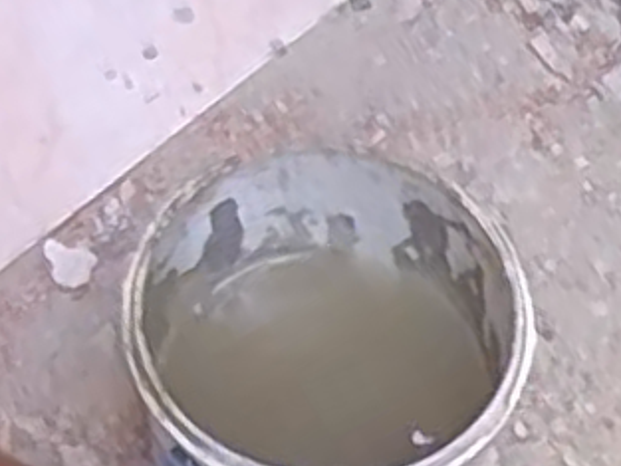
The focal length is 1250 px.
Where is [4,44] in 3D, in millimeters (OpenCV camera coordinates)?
(-205, -126, 817)

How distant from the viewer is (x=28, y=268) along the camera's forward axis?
771 millimetres

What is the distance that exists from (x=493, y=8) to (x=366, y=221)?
10.22 inches

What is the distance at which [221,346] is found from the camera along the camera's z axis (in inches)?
29.96

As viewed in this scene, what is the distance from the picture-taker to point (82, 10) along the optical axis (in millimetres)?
816

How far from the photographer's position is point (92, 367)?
756 millimetres

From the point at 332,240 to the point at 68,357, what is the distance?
184 millimetres

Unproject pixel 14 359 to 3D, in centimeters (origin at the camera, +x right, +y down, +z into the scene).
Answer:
(-18.1, 7.8, 75.8)

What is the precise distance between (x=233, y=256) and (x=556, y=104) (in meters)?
0.279

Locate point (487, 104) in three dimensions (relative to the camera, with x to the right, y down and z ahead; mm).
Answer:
(115, -85, 836)

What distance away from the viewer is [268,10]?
0.840m

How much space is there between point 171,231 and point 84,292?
0.185 meters

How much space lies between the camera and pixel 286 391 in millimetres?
797

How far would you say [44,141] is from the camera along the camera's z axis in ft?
2.589

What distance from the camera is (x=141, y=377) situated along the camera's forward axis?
1.825 feet

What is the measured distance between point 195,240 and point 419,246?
4.58 inches

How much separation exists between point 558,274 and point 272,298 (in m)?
0.174

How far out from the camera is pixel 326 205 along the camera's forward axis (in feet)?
2.174
